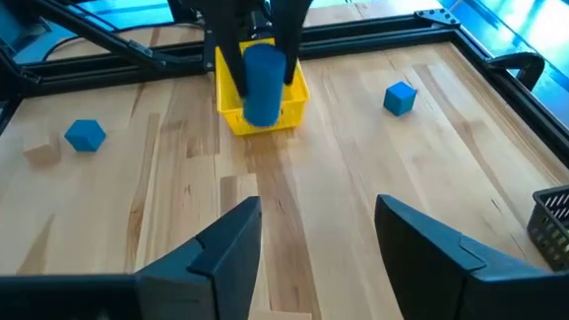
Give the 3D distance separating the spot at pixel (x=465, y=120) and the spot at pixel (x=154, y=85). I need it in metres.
About 0.472 m, straight-line.
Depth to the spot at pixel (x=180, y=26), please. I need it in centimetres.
Approximately 64.6 cm.
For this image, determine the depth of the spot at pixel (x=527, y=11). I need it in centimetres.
About 233.2 cm.
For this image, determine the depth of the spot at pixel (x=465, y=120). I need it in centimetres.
Its depth is about 42.8 cm.
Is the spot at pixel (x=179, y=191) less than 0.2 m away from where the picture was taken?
nope
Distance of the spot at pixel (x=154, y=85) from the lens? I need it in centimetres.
It's about 52.2 cm away.
